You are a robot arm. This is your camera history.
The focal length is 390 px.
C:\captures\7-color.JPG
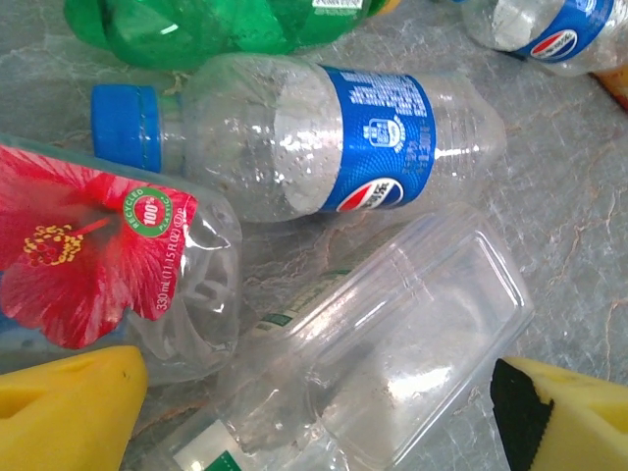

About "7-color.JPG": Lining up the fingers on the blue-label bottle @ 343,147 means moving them 0.009m to the right and 0.044m up.
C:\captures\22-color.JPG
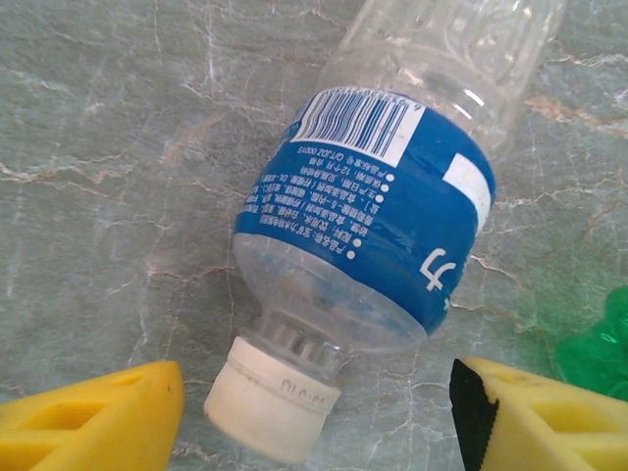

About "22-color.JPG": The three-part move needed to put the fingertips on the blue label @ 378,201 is 0.013m to the right, 0.043m up and 0.009m forward.
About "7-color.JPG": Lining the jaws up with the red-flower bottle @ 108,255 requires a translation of 0.049m to the left and 0.028m up.
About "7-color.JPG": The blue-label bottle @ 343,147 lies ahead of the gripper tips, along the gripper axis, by 0.055m.
